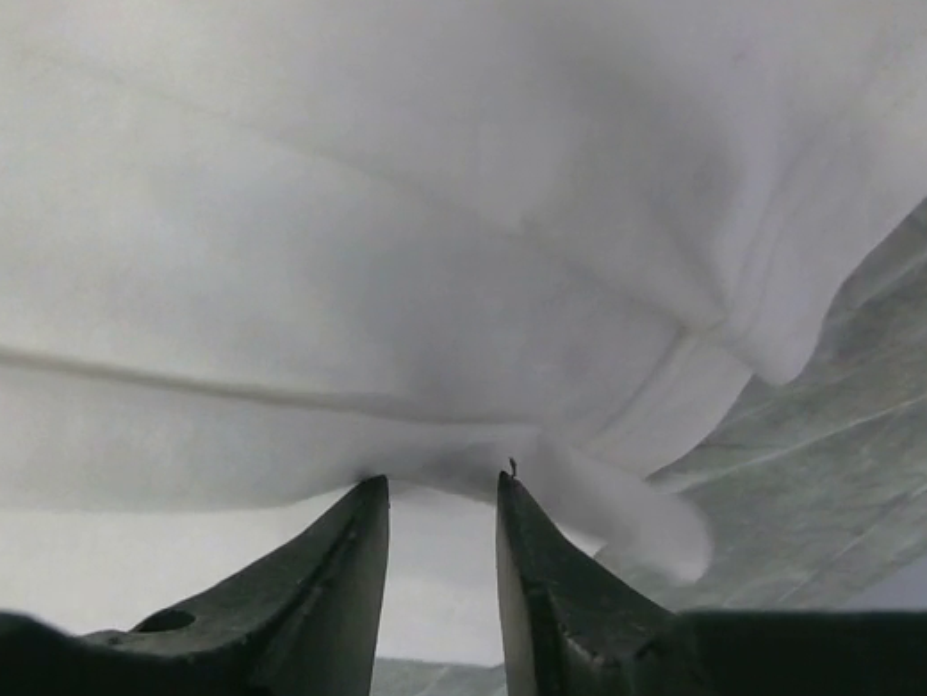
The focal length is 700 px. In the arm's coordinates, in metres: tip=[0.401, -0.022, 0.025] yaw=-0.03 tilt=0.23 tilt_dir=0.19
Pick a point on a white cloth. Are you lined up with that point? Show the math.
White cloth: pixel (239, 247)
Going straight down, the gripper lands at: (434, 471)
Error right in the picture ≈ -0.027 m
Error up in the picture ≈ 0.061 m
Picture right, in the arm's axes = (cos(yaw), sin(yaw)) = (cos(-0.03), sin(-0.03)) = (1.000, -0.030)
Picture up, in the arm's axes = (-sin(yaw), cos(yaw)) = (0.030, 1.000)
Move = error right * picture right + error up * picture up = -0.027 * (1.000, -0.030) + 0.061 * (0.030, 1.000) = (-0.025, 0.062) m
New position = tip + move = (0.401, -0.022) + (-0.025, 0.062) = (0.376, 0.040) m
Distance to move = sqrt((-0.025)^2 + 0.062^2) = 0.067 m
Lined up (within 0.02 m)? 0.067 >= 0.02, so no
